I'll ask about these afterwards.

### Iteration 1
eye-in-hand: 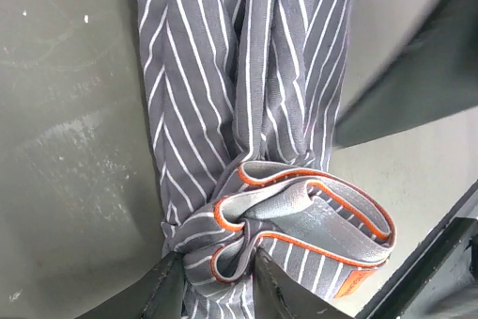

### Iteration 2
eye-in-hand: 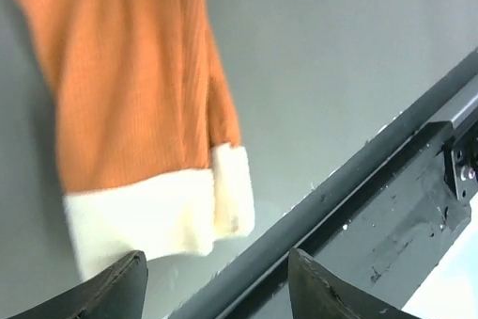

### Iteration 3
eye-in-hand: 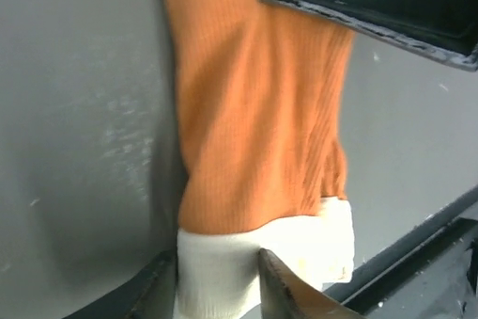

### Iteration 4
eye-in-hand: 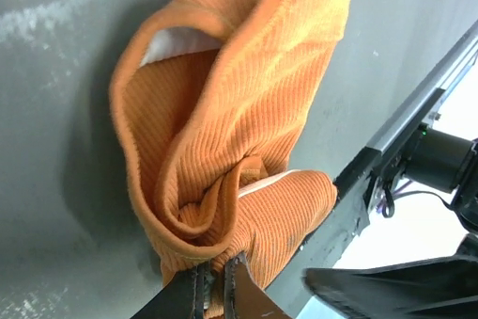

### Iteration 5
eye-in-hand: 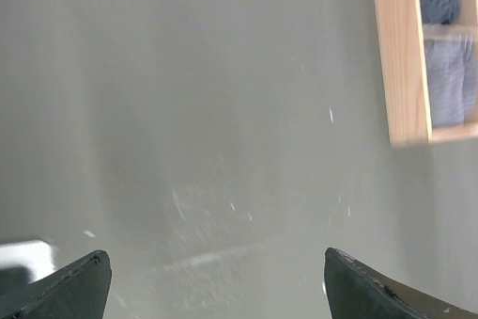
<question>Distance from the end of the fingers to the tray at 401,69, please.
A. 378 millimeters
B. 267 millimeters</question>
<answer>A.</answer>
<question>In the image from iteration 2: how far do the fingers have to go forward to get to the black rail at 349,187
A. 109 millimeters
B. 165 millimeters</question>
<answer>A.</answer>
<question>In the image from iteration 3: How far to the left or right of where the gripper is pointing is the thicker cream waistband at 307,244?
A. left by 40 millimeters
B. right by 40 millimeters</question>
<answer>B.</answer>
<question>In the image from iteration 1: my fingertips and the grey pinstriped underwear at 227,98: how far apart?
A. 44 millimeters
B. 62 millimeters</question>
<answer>B.</answer>
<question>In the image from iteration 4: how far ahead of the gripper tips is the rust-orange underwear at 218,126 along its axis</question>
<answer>13 millimeters</answer>
